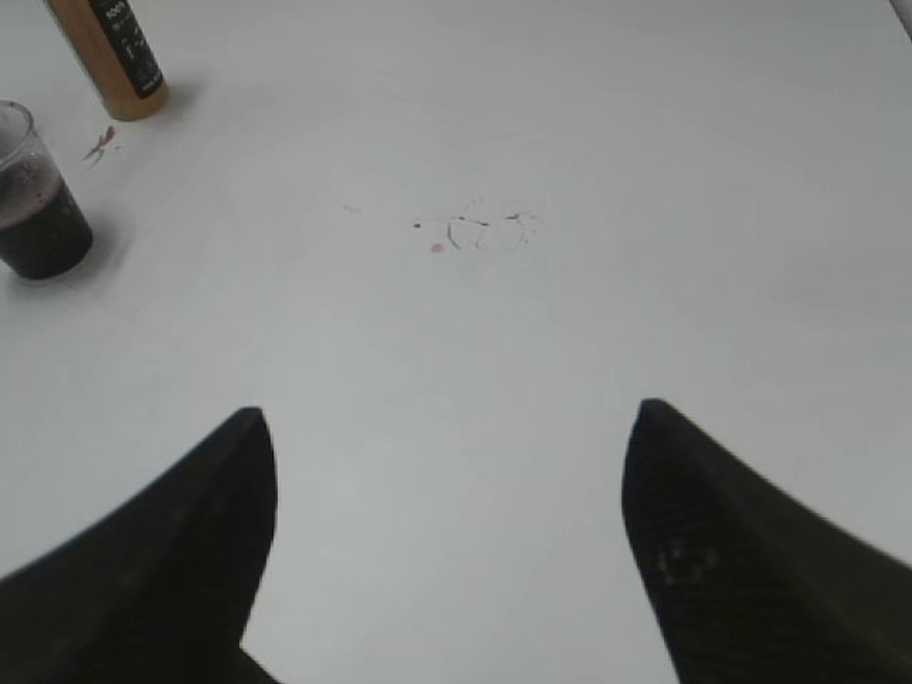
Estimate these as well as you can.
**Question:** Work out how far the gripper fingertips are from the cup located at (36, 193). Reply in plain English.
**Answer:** Straight-line range from the fingertips to the cup located at (36, 193): 15.4 inches.

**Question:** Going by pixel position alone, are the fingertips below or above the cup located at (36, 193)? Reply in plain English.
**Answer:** In the image, the fingertips are below the cup located at (36, 193).

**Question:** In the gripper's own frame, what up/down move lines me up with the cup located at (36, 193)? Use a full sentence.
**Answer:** For the arm to point straight at the cup located at (36, 193), its up/down shift in the end effector's frame is 1.2 inches down.

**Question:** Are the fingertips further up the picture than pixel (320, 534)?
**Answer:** Yes.

